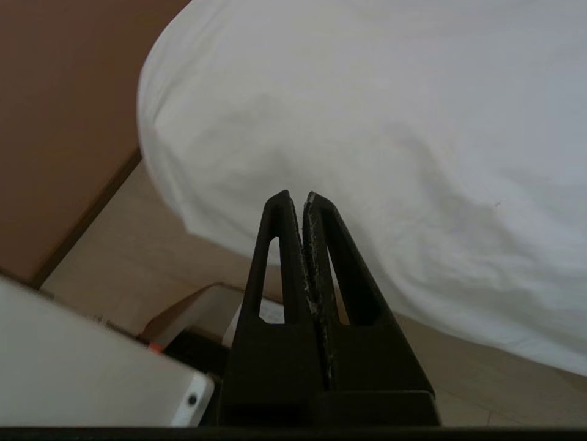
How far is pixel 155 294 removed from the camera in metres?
1.075

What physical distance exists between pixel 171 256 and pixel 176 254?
16mm

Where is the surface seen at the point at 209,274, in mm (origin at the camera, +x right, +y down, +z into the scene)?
(-230, 148, 1062)

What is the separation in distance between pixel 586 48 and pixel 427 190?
0.168 meters

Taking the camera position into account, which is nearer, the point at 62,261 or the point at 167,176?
the point at 167,176

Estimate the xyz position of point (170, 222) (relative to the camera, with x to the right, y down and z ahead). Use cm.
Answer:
(-38.0, 0.8, 119.6)

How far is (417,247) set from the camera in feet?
1.245

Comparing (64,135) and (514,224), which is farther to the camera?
(64,135)

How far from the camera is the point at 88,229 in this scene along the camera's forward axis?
128.1cm

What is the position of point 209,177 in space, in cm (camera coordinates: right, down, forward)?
(-10.4, -5.2, 48.3)

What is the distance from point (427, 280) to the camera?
38.8 centimetres

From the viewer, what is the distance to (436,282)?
383mm

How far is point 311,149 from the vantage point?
15.82 inches

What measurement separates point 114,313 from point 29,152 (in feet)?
1.674

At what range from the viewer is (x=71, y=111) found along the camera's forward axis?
113.8 cm

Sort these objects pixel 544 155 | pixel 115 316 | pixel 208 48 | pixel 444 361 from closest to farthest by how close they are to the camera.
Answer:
pixel 544 155, pixel 208 48, pixel 444 361, pixel 115 316

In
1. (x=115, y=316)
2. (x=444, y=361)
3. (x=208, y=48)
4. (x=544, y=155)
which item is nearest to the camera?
(x=544, y=155)

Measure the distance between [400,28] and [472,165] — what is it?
0.158 m

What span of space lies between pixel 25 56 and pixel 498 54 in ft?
3.690

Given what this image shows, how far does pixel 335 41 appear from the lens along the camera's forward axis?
407 mm

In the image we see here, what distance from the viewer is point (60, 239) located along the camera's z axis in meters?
1.202

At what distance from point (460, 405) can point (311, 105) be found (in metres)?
0.650
